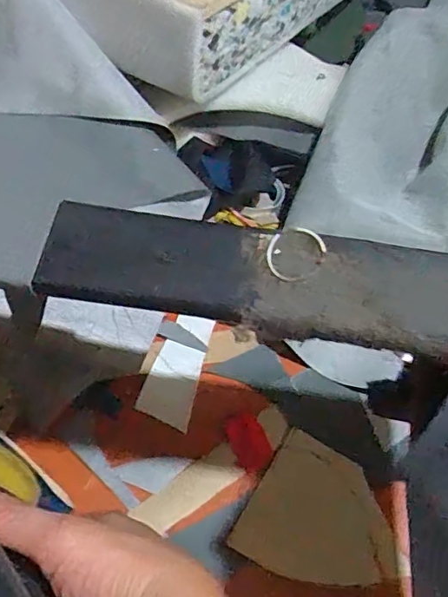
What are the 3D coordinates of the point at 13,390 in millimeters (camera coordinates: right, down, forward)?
(-202, 89, 525)

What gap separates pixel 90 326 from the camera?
1.568 ft

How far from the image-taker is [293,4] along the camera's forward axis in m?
0.653

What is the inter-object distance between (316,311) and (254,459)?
0.269 m

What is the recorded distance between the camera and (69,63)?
0.527 metres

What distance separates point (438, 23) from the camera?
29.57 inches

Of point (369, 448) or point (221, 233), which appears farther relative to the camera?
point (369, 448)

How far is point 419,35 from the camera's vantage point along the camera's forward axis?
73.6 cm

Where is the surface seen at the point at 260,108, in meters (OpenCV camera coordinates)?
(0.043, -0.222, 0.629)

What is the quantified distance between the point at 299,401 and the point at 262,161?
11.25 inches

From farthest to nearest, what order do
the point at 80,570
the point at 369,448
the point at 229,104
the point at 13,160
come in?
1. the point at 229,104
2. the point at 13,160
3. the point at 369,448
4. the point at 80,570

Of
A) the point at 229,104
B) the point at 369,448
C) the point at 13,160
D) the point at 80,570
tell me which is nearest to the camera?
the point at 80,570

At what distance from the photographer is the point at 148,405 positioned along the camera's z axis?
51.3 cm

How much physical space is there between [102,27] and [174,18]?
0.084 meters

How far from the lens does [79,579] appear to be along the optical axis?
254 millimetres

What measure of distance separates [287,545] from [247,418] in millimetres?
112

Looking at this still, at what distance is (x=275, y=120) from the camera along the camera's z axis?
638mm

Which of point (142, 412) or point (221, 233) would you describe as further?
point (142, 412)

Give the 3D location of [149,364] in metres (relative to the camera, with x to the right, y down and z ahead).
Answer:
(-0.073, 0.065, 0.535)

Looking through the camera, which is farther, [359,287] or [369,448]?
[369,448]

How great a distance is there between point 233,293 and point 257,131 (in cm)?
42.8

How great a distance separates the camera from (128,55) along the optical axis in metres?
0.545

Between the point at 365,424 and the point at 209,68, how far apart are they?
1.256 feet
